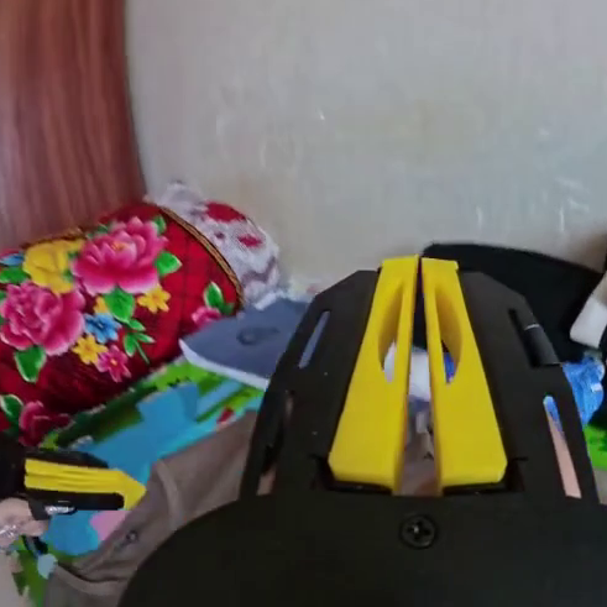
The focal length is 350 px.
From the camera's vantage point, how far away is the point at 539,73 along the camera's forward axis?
506 mm

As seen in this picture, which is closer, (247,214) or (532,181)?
(532,181)

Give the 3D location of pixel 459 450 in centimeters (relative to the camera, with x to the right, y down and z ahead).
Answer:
(2.8, 3.0, 6.0)

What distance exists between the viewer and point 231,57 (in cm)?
105.6

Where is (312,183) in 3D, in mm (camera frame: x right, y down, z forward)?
(15, -371, 1059)

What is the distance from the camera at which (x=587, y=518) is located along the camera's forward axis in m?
0.04

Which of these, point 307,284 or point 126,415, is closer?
point 126,415

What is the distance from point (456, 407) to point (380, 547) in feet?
0.11

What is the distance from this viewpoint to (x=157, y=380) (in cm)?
90.4

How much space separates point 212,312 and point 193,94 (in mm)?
892

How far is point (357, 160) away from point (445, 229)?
31.8 cm

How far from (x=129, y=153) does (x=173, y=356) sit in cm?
126.5

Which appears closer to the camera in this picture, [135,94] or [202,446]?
[202,446]

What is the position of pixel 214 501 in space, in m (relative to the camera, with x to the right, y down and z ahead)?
(-0.158, 0.307, 0.516)

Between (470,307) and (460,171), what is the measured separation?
79.8cm

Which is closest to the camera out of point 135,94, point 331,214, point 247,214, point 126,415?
point 126,415

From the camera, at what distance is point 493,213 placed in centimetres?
72.8

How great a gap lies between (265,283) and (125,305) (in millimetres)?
467

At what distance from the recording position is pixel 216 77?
44.90 inches

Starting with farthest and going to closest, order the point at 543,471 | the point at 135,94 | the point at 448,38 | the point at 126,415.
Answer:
the point at 135,94
the point at 126,415
the point at 448,38
the point at 543,471

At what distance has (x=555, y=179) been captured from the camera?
0.59m

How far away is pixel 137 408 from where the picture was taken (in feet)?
2.65

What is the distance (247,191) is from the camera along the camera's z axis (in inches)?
50.07
